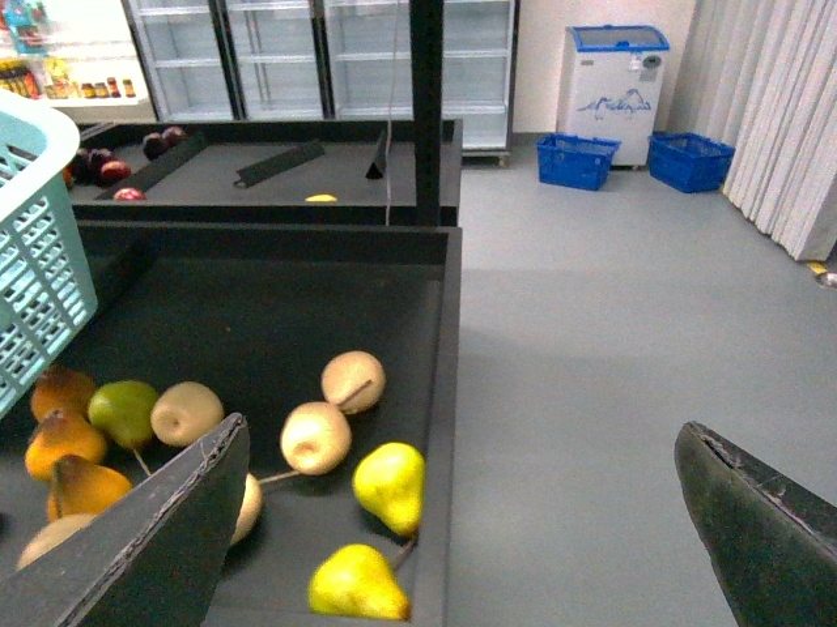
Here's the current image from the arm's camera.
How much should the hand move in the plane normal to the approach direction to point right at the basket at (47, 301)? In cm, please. 30.9 centimetres to the left, 12.6 centimetres down.
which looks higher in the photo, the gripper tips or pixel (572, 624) The gripper tips.
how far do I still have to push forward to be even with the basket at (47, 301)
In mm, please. Approximately 291 millimetres.
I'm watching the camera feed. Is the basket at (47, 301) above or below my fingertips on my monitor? Above.
